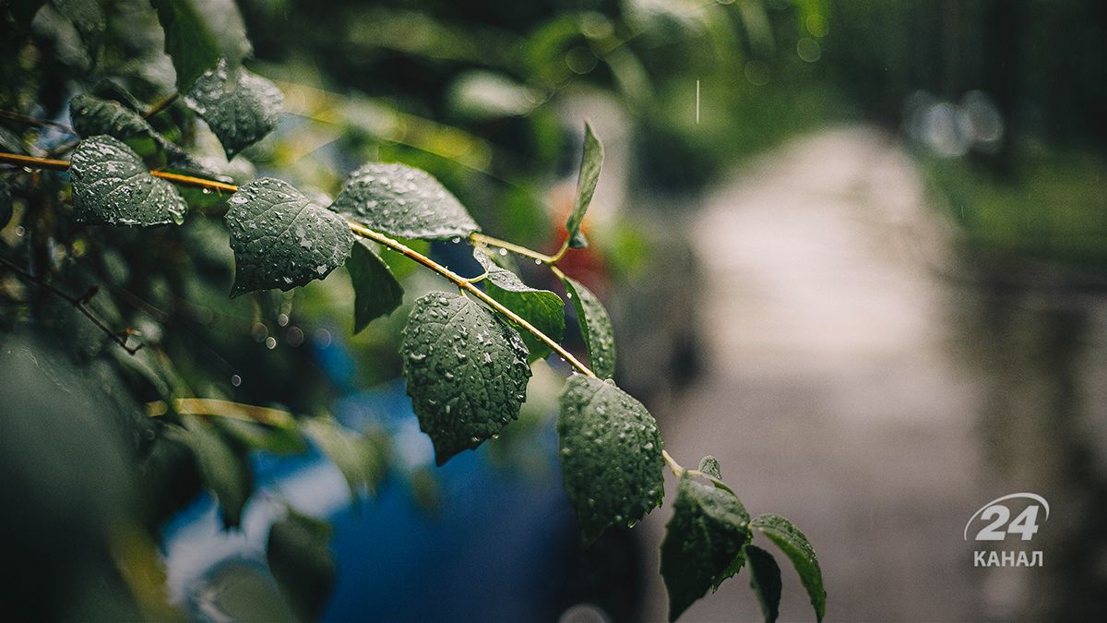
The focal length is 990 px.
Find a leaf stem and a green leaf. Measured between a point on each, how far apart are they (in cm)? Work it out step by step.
Leaf stem: at (470, 290), depth ≈ 38.9 cm
Green leaf: at (463, 371), depth ≈ 35.0 cm
Difference across the image ≈ 3.0 cm
Depth difference = 38.9 − 35.0 = 3.9 cm
Distance = √(difference across the image² + depth difference²) = √(3.0² + 3.9²) = 4.9 cm
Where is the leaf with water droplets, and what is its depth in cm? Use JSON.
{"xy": [608, 455], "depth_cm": 33.7}
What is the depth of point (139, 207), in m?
0.392
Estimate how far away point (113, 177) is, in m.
0.397
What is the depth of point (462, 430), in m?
0.345
